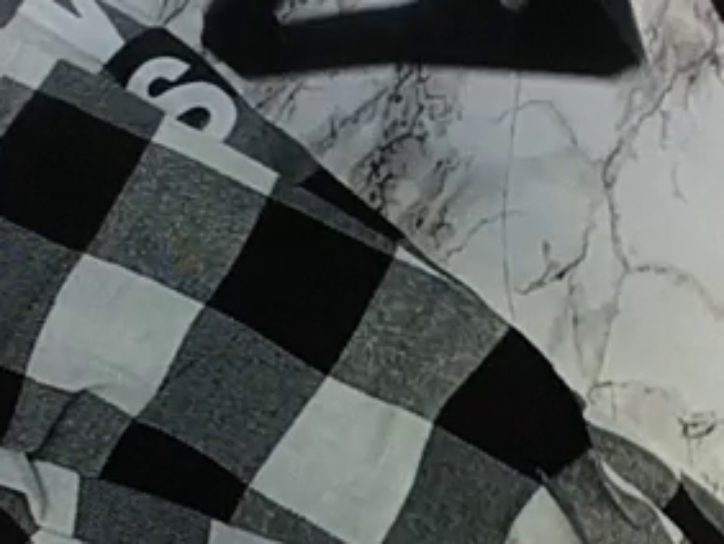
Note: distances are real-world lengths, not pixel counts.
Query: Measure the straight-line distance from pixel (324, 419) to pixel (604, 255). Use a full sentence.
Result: The distance from pixel (324, 419) to pixel (604, 255) is 11.0 cm.
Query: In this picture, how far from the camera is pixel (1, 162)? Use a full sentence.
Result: The distance between the lens and pixel (1, 162) is 24.1 cm.
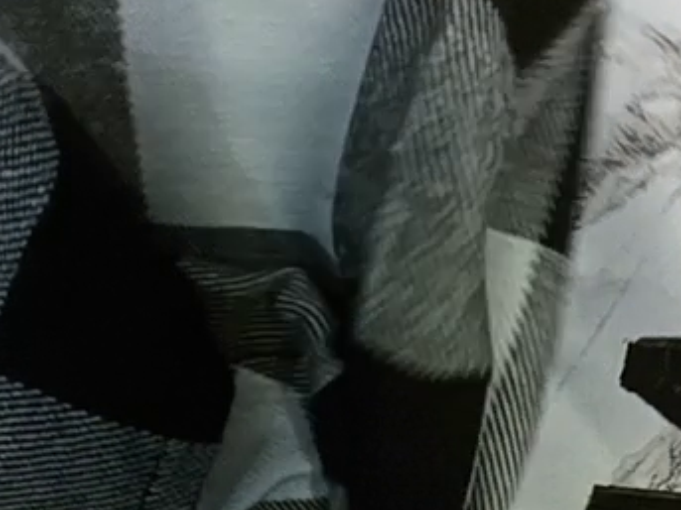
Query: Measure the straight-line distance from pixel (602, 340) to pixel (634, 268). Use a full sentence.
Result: The distance from pixel (602, 340) to pixel (634, 268) is 2.7 cm.
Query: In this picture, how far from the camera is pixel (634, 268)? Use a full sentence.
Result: The distance between the lens and pixel (634, 268) is 21.1 cm.
